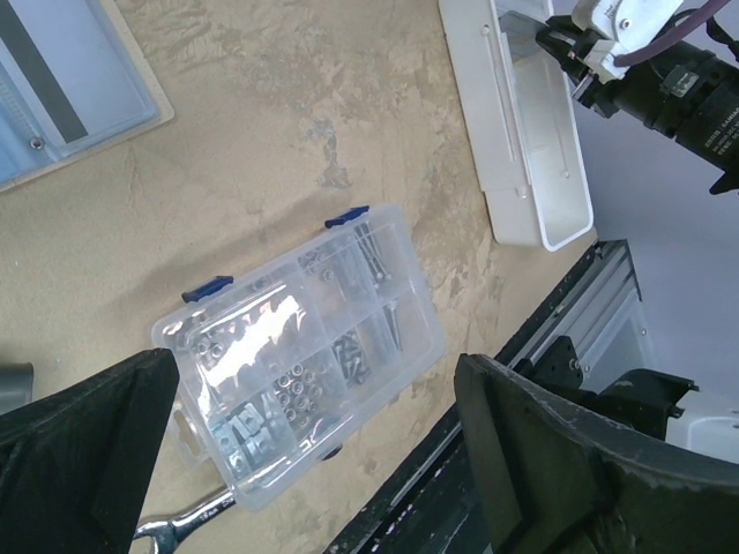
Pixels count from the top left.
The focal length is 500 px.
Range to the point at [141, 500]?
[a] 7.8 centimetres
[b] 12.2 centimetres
[b]
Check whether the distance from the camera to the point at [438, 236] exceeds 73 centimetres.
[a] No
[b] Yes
[a]
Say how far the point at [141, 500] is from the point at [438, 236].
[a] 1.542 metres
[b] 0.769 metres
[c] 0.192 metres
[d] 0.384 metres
[d]
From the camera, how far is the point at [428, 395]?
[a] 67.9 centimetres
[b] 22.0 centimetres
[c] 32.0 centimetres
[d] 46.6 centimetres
[d]
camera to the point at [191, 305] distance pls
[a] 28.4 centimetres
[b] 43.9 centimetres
[a]
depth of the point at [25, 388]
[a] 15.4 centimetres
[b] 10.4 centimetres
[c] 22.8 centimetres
[c]
